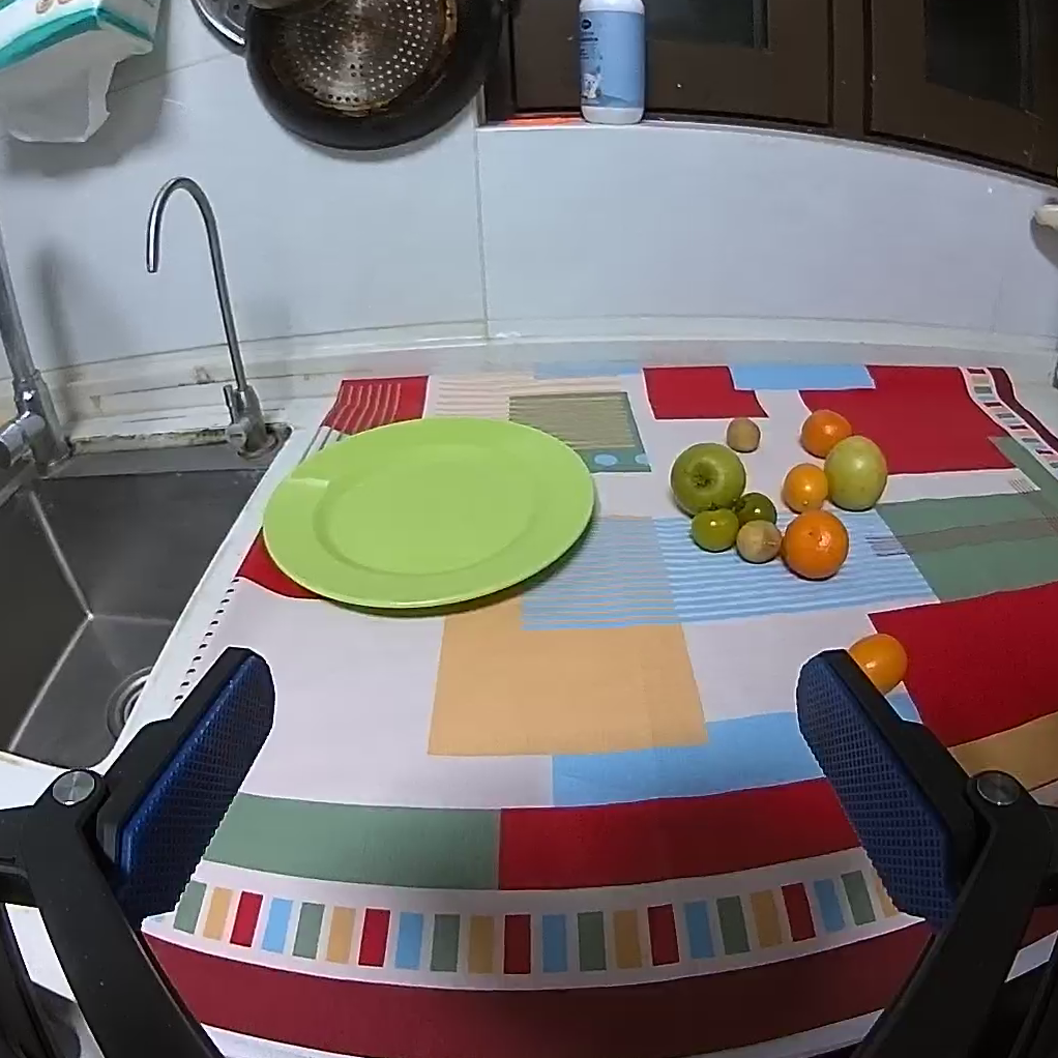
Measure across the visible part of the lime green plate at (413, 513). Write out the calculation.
True size ~ 21.9 cm
Opposite edges: (263, 533), (593, 491)
Size in the image = sqrt((593 - 263)**2 + (533 - 491)**2) = 333 px
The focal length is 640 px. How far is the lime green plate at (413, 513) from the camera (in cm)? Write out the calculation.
Distance = focal length * true size / size in the image = 640 * 21.9 / 333 = 42.1 cm
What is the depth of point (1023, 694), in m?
0.259
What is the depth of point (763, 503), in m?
0.392
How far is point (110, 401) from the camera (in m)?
0.618
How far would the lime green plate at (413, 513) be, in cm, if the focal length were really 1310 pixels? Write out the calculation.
Distance = focal length * true size / size in the image = 1310 * 21.9 / 333 = 86.2 cm
